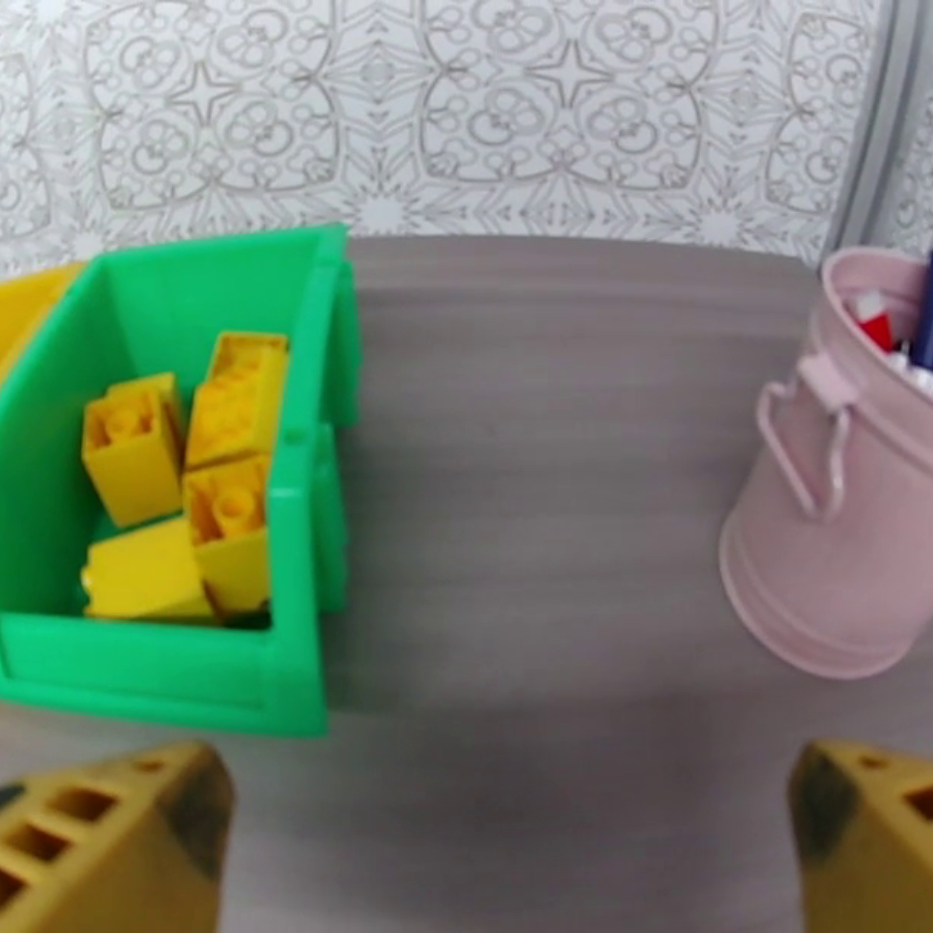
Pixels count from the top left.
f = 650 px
How far must the fingertips go to be at the yellow legos @ <194, 493> in metres?
0.143 m.
